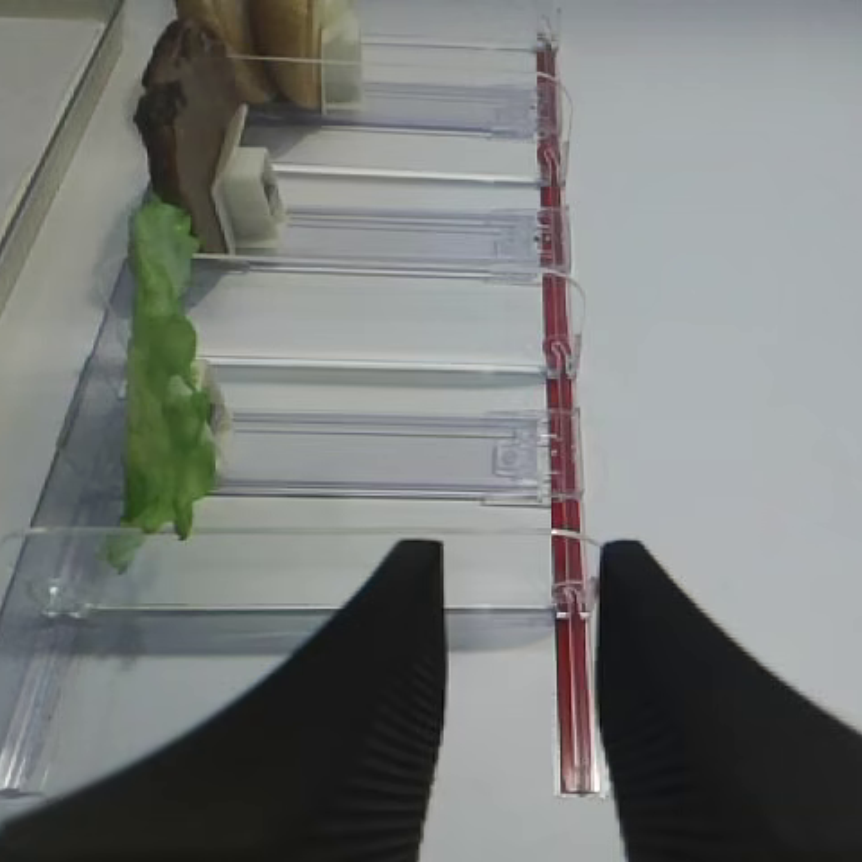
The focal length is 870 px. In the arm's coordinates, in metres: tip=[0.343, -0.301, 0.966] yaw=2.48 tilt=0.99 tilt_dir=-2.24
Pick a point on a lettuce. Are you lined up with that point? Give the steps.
Lettuce: at (166, 385)
Where the gripper would land, going straight down: (510, 817)
Error right in the picture ≈ -0.096 m
Error up in the picture ≈ 0.090 m
Picture right, in the arm's axes = (cos(yaw), sin(yaw)) = (cos(2.48), sin(2.48)) = (-0.789, 0.614)
Picture up, in the arm's axes = (-sin(yaw), cos(yaw)) = (-0.614, -0.789)
Move = error right × picture right + error up × picture up = -0.096 × (-0.789, 0.614) + 0.090 × (-0.614, -0.789) = (0.020, -0.130) m
Goal = tip + move = (0.343, -0.301) + (0.020, -0.130) = (0.363, -0.431) m
Distance to move = √(0.020² + (-0.130)²) = 0.132 m
Lined up (within 0.02 m)? 0.132 ≥ 0.02, so no
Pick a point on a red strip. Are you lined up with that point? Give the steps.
Red strip: at (559, 360)
Where the gripper would land, going straight down: (510, 817)
Error right in the picture ≈ 0.018 m
Error up in the picture ≈ 0.174 m
Picture right, in the arm's axes = (cos(yaw), sin(yaw)) = (cos(2.48), sin(2.48)) = (-0.789, 0.614)
Picture up, in the arm's axes = (-sin(yaw), cos(yaw)) = (-0.614, -0.789)
Move = error right × picture right + error up × picture up = 0.018 × (-0.789, 0.614) + 0.174 × (-0.614, -0.789) = (-0.121, -0.126) m
Goal = tip + move = (0.343, -0.301) + (-0.121, -0.126) = (0.222, -0.427) m
Distance to move = √((-0.121)² + (-0.126)²) = 0.175 m
Lined up (within 0.02 m)? 0.175 ≥ 0.02, so no
